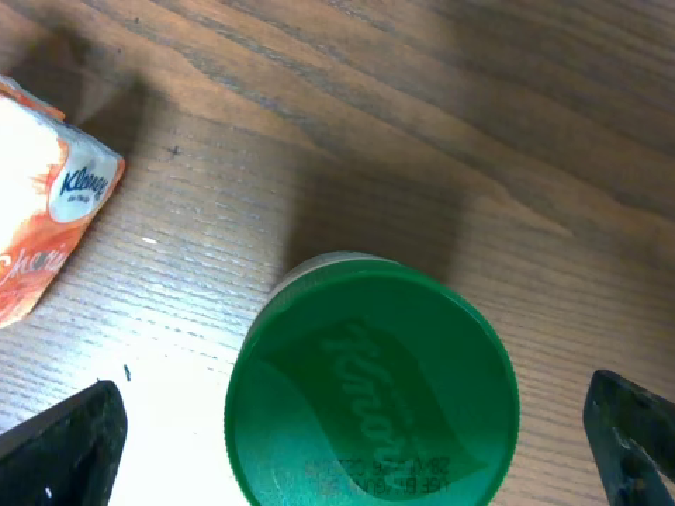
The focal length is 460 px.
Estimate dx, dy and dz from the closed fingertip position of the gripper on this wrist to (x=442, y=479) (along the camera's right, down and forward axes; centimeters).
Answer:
(2.1, 1.3, 0.1)

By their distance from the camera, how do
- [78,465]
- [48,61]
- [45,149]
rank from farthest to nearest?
[48,61]
[45,149]
[78,465]

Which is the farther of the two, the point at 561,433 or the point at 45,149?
the point at 561,433

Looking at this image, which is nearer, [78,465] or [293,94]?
[78,465]

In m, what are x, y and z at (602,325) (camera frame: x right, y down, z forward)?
(0.112, 0.031, 0.189)

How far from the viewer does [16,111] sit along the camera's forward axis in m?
0.12

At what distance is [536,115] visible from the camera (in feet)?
0.61

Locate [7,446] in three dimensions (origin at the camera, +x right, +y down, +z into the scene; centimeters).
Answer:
(-4.9, 2.9, 6.9)

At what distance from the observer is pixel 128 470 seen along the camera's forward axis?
0.585ft

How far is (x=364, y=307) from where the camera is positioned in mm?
94

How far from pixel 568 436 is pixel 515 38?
167 millimetres

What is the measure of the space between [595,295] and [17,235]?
209mm

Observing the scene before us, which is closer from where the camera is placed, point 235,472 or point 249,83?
point 235,472

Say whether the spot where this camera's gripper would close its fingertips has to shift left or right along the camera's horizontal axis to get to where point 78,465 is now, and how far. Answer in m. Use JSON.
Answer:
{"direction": "left", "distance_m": 0.049}

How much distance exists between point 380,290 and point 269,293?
3.63 inches

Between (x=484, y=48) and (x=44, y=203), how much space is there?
0.17 m

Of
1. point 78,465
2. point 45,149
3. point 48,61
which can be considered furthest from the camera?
point 48,61

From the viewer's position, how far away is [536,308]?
0.19 meters

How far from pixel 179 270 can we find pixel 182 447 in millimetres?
70

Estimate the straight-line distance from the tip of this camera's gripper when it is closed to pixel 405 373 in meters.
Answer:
0.02

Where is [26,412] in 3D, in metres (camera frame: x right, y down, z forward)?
(-0.119, 0.061, 0.175)

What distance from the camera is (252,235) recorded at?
0.586 ft

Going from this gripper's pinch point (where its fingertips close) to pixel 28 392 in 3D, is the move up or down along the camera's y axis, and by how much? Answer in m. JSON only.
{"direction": "down", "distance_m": 0.019}

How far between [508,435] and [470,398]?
11 mm

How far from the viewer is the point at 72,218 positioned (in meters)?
0.15

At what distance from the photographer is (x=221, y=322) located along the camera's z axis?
17.9 cm

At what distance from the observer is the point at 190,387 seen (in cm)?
17.9
